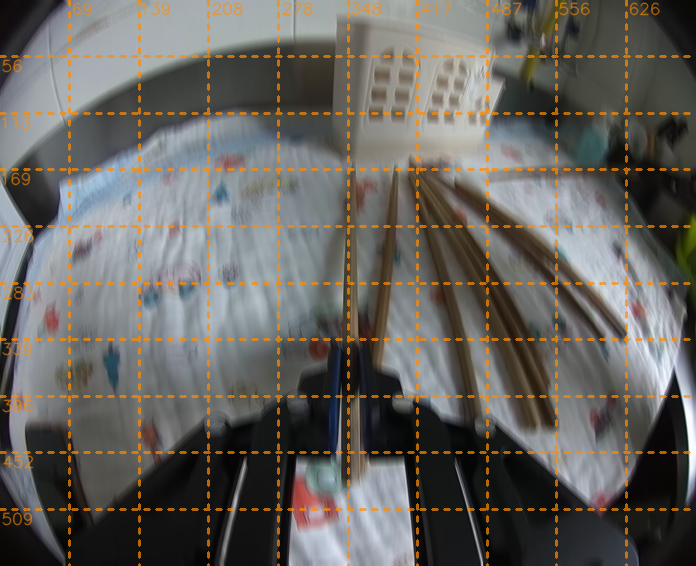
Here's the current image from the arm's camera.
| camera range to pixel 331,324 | 0.148 m |
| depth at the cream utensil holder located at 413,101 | 0.200 m |
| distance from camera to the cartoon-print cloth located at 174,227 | 0.180 m |
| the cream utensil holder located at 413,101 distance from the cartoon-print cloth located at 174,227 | 0.234 m |
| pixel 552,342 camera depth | 0.149 m |
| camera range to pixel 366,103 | 0.194 m |
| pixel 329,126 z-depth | 0.280 m |
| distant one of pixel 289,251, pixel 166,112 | pixel 166,112 |
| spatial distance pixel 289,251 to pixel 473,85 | 0.242 m |
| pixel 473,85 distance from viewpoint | 0.196 m |
